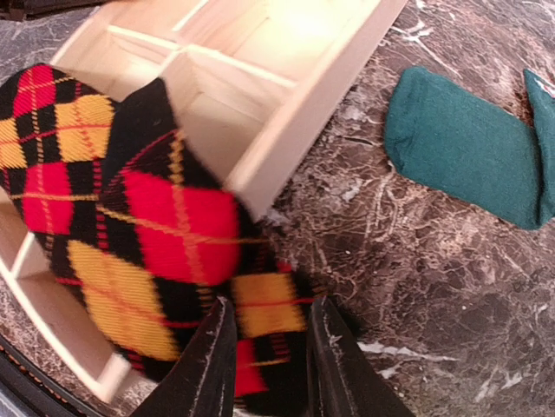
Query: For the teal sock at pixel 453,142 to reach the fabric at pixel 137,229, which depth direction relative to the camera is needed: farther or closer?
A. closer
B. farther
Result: A
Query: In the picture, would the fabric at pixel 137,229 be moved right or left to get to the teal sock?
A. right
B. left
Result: A
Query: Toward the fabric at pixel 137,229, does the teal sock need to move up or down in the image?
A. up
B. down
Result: B
